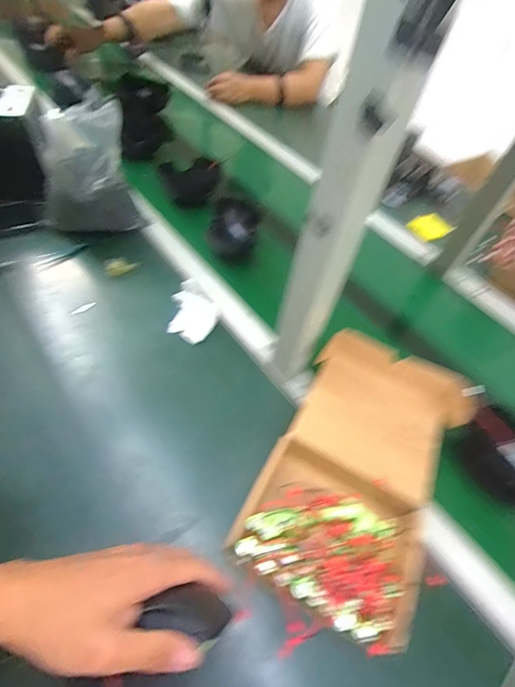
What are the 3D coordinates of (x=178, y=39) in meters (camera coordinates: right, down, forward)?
(-0.290, -1.123, 1.272)

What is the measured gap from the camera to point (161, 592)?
0.878 feet

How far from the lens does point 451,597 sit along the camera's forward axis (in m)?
0.365

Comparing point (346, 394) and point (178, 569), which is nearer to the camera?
point (178, 569)

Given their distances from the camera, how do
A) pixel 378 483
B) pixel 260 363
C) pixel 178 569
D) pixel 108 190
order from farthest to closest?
pixel 108 190 > pixel 260 363 > pixel 378 483 > pixel 178 569

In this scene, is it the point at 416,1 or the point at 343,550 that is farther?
the point at 343,550

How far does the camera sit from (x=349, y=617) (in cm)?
30.0

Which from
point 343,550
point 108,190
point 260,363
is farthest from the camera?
point 108,190

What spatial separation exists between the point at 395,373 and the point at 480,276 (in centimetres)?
39.3

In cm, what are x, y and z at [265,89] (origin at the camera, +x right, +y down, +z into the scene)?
(2.6, -81.3, 109.5)

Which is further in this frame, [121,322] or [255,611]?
[121,322]

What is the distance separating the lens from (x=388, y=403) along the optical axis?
16.91 inches

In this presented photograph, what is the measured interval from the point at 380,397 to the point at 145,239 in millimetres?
472

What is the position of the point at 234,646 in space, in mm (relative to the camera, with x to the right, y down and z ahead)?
(-21, 284, 323)

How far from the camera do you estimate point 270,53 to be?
1.241 metres

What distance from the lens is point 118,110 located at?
51.8cm

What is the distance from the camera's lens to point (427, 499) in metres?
0.366

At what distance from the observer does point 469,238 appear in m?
0.633

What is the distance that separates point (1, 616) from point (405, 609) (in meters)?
0.316

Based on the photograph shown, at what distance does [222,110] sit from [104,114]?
2.490 feet

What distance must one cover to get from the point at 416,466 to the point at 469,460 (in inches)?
3.93

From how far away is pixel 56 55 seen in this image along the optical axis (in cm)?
102.0

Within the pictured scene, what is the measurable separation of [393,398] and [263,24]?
136.3cm
